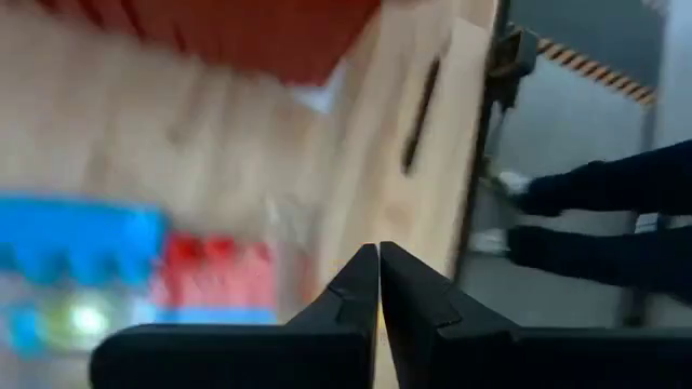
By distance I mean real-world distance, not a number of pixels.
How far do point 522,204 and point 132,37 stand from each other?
125.8cm

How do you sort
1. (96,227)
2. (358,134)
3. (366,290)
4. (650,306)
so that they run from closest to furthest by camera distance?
(366,290) → (96,227) → (358,134) → (650,306)

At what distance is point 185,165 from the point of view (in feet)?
1.02

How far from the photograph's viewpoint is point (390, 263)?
0.09 meters

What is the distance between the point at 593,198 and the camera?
969 millimetres

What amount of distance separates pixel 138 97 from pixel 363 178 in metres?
0.22

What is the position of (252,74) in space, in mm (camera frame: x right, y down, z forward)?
(-91, -117, 331)

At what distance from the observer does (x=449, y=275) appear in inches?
15.41

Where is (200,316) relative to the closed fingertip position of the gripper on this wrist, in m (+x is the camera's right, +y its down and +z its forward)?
(-0.131, 0.077, 0.174)

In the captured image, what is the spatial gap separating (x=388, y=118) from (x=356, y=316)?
13.17 inches

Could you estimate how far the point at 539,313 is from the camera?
1360mm

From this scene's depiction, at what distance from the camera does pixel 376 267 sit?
0.276ft

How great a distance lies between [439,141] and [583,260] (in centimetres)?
73.2

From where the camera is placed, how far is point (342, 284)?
7.4 centimetres

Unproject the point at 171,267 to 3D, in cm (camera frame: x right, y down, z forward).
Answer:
(-14.1, 5.5, 27.7)

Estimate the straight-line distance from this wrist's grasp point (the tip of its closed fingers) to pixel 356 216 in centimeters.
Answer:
24.9

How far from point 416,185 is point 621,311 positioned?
164.5 centimetres

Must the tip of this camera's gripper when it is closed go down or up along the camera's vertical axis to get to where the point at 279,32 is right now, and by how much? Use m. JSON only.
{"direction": "up", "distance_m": 0.139}

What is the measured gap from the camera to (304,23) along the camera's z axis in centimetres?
23.8

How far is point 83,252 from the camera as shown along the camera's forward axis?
0.839 ft

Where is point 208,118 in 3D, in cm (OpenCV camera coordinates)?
(-12.8, -7.3, 31.8)

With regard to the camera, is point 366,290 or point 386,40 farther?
point 386,40

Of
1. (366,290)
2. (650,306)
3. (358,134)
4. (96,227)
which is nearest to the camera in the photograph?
(366,290)

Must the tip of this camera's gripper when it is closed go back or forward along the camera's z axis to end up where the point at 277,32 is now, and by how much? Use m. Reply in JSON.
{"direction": "forward", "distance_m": 0.145}

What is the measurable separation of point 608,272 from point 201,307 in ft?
3.04

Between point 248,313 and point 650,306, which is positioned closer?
point 248,313

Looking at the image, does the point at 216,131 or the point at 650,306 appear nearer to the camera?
the point at 216,131
